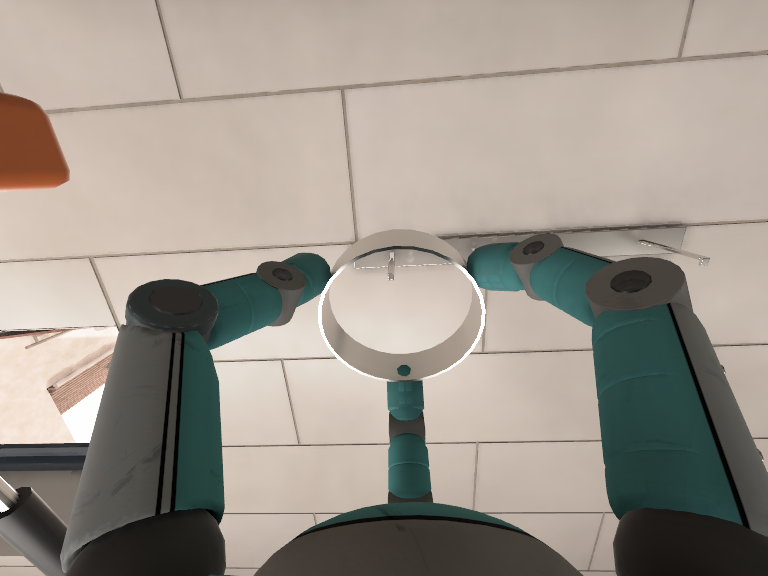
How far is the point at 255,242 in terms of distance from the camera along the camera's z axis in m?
0.475

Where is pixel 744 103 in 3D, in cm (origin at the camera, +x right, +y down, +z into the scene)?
(45.6, -23.3, 38.7)

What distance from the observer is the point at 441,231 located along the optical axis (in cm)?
45.8

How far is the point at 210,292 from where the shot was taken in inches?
3.79

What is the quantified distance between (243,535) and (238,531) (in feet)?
0.056

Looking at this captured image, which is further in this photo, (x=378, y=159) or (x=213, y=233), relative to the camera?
(x=213, y=233)

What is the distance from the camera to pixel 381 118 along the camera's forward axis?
408mm

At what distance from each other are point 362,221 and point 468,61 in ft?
0.792

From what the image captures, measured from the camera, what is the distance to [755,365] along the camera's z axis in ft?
1.698

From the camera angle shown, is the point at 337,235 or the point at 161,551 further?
the point at 337,235

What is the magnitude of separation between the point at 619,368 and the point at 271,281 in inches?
4.29

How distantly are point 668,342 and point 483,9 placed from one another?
0.458m

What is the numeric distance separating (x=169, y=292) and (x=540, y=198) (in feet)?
1.536

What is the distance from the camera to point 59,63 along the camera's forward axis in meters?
0.400

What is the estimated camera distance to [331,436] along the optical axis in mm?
609

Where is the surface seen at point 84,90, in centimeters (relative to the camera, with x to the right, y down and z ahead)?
(-40.1, -26.5, 41.0)

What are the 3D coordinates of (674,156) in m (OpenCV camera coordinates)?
(0.390, -0.177, 0.411)

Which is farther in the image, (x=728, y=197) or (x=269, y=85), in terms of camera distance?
(x=728, y=197)

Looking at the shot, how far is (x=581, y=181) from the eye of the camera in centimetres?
42.6

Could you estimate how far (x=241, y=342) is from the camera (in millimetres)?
540

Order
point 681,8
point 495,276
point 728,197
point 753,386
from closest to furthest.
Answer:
point 495,276
point 681,8
point 728,197
point 753,386

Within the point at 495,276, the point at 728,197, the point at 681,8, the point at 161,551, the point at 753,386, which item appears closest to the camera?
the point at 161,551

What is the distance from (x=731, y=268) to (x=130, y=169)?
903 millimetres
